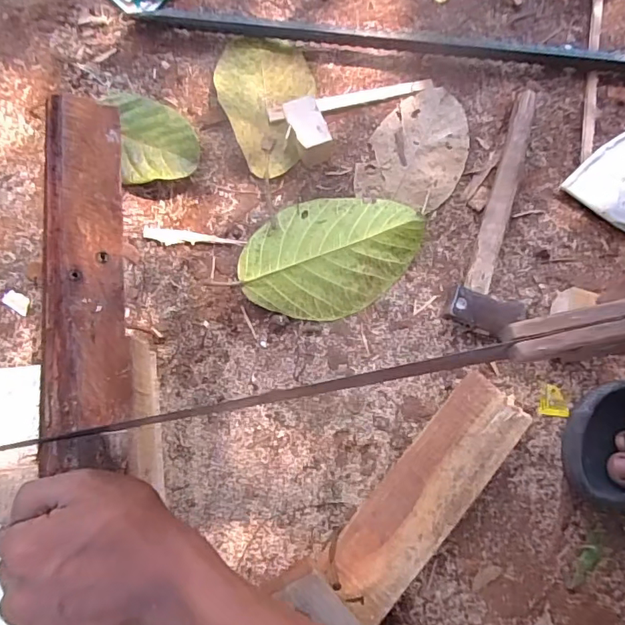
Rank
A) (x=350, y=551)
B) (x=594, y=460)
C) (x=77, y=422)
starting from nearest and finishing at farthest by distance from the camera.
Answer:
(x=77, y=422), (x=350, y=551), (x=594, y=460)

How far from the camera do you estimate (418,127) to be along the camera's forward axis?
524mm

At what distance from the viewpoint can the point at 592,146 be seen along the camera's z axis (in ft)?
1.75

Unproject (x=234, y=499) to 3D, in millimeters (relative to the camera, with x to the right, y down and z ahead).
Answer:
(-71, 168, 446)

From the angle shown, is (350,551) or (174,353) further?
(174,353)

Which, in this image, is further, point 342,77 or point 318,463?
point 342,77

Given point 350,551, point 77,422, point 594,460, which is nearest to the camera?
point 77,422

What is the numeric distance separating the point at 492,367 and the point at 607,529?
0.536 feet

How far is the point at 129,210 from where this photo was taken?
489 millimetres

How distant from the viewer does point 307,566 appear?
0.38 meters

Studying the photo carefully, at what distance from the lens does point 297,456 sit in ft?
1.50

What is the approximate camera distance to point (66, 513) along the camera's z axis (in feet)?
0.90

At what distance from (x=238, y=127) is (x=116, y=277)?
0.788 feet

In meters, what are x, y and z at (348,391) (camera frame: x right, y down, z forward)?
(0.033, 0.073, 0.465)

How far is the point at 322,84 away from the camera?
20.93 inches

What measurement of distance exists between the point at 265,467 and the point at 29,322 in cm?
26.6

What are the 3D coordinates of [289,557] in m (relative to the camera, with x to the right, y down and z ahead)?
(-0.022, 0.213, 0.438)

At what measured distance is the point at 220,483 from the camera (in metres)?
0.45

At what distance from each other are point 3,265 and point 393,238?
0.39 meters

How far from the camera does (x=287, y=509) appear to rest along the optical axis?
447 millimetres

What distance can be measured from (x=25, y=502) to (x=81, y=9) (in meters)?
0.54

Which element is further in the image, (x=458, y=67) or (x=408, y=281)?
(x=458, y=67)

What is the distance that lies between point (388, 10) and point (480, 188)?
0.791 ft
